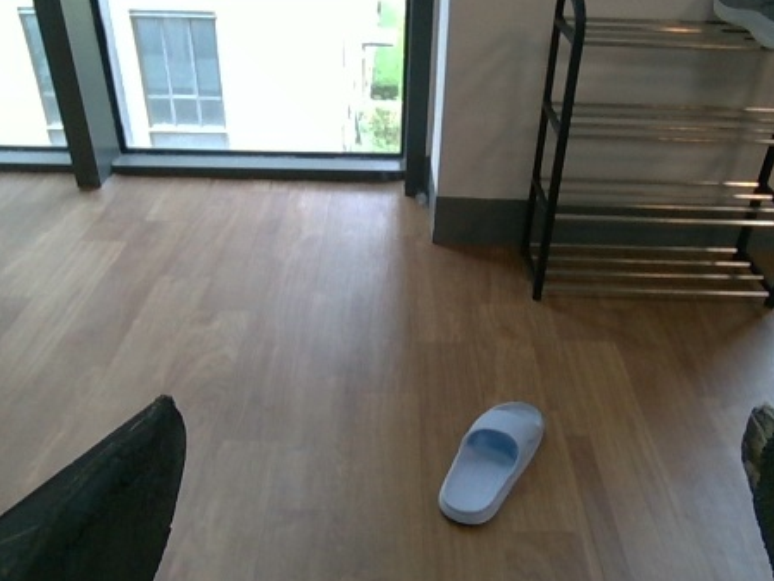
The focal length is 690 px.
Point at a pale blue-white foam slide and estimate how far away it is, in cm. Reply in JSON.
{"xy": [502, 440], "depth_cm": 88.2}
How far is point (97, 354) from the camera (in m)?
1.120
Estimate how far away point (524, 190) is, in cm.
138.1
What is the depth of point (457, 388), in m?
1.025
